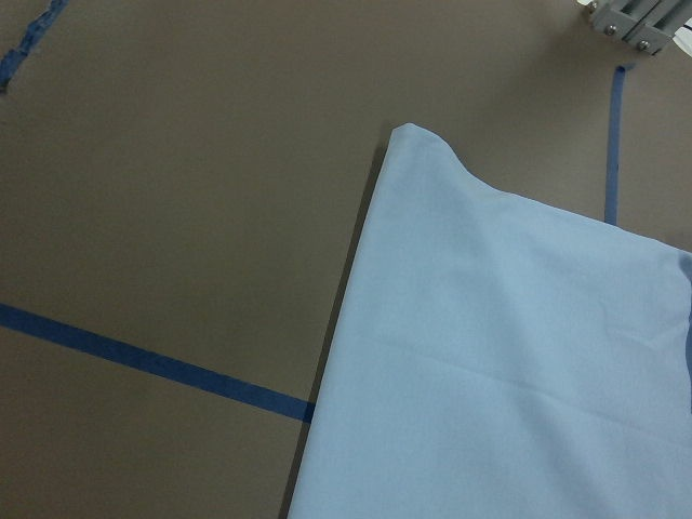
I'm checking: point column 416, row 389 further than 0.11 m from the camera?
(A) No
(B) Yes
(B)
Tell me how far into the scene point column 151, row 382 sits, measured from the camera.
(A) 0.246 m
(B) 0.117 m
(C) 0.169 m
(A)
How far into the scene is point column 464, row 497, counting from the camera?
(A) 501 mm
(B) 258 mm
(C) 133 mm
(B)
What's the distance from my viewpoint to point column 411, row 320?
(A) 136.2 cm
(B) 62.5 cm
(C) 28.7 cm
(C)
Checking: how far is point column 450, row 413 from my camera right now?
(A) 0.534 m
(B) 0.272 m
(B)
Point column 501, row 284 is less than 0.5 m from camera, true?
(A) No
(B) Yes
(B)
